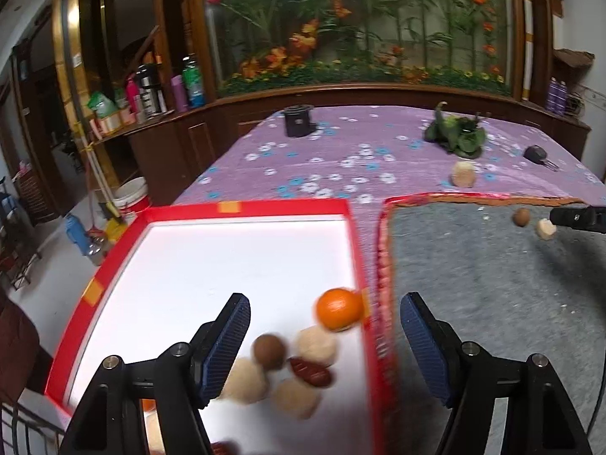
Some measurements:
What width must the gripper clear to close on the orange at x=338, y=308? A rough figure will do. 0.03 m
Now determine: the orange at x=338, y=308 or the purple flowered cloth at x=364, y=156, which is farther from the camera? The purple flowered cloth
